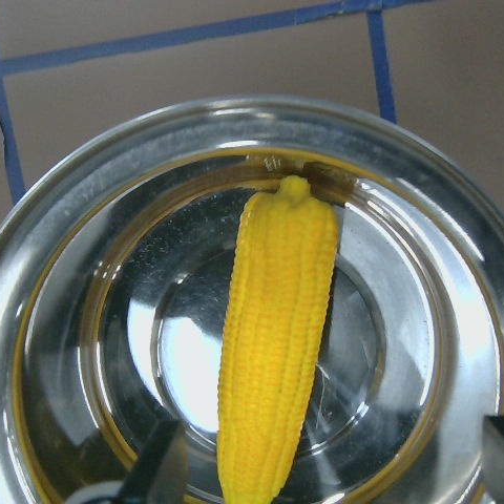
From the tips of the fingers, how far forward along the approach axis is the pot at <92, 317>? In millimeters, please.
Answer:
about 96 mm
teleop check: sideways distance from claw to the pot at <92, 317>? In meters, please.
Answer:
left 0.118 m
